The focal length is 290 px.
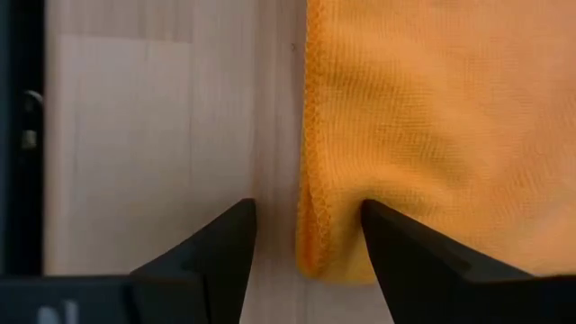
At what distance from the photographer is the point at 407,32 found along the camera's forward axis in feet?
0.370

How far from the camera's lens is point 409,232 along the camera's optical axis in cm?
7.7

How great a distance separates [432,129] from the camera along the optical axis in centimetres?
10.9

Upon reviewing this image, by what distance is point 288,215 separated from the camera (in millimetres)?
114

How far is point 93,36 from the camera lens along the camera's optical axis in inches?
4.05

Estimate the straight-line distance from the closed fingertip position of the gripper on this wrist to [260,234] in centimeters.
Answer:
2.4

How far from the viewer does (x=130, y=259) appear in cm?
10.6

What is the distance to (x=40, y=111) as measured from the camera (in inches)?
4.00

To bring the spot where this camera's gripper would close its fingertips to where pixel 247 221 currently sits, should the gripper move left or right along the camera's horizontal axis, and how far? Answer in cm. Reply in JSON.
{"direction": "left", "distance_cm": 2.3}

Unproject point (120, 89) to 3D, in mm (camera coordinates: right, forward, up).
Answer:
(-61, 104, 26)

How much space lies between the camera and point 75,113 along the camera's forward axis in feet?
0.336

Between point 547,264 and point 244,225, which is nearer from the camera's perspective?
point 244,225

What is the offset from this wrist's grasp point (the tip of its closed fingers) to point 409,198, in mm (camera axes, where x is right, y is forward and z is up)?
(35, 0, 5)

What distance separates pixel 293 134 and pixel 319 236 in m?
0.039

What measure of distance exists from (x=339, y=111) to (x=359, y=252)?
0.178 feet

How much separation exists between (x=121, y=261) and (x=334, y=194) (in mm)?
81

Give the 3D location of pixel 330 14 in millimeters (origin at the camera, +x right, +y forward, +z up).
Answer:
(15, 106, 53)

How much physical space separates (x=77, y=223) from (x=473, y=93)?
0.158 meters

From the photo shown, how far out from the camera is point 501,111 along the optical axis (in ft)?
0.391

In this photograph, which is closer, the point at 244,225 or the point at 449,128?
the point at 244,225

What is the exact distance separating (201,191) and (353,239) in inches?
2.35

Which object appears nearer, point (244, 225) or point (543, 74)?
point (244, 225)

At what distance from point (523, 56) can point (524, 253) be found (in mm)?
81

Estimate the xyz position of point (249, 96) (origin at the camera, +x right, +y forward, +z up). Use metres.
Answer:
(-0.015, 0.111, 0.024)

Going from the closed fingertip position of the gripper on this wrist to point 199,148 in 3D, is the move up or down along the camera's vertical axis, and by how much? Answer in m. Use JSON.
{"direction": "up", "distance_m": 0.023}
